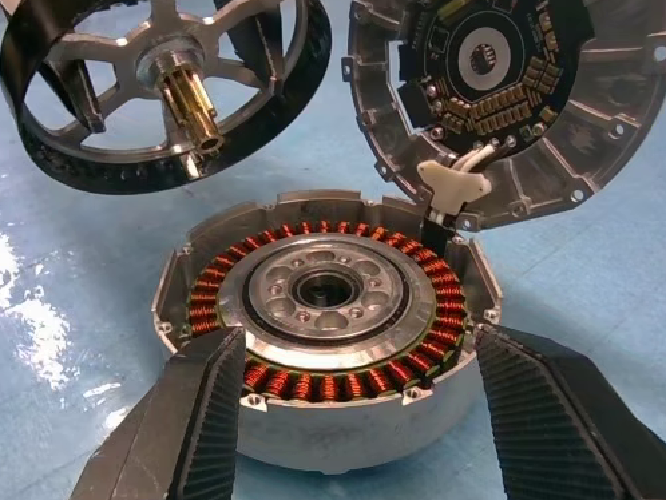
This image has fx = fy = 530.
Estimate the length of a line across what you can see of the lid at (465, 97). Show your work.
Actual size: about 8.9 cm
Edge pixels: (353, 97), (663, 97)
Size in pixels = 663 - 353 = 310 px
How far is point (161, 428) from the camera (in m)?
0.069
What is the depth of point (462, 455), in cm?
14.2
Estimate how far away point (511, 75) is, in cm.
14.1
